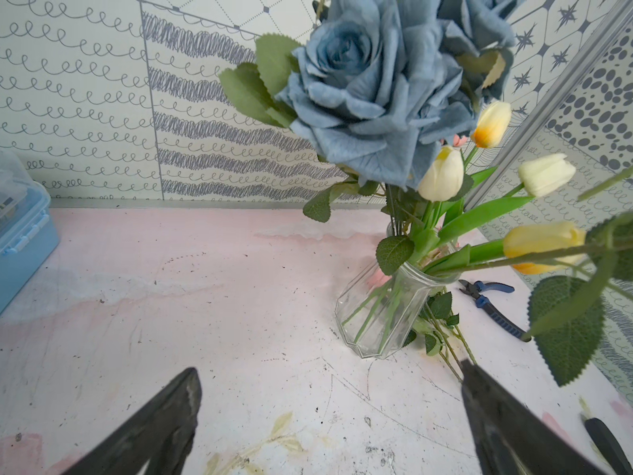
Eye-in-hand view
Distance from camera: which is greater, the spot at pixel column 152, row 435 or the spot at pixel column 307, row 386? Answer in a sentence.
My answer is the spot at pixel column 307, row 386.
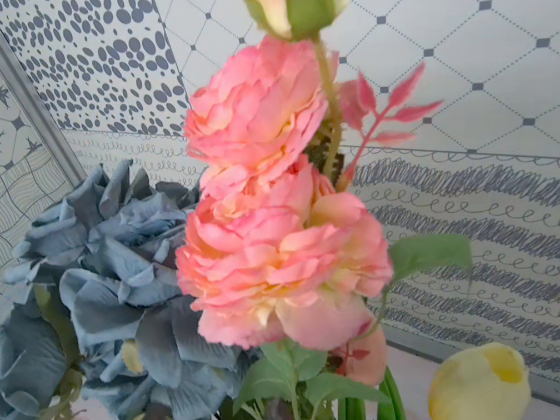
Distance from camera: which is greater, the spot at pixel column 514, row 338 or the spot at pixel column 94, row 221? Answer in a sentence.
My answer is the spot at pixel column 514, row 338.
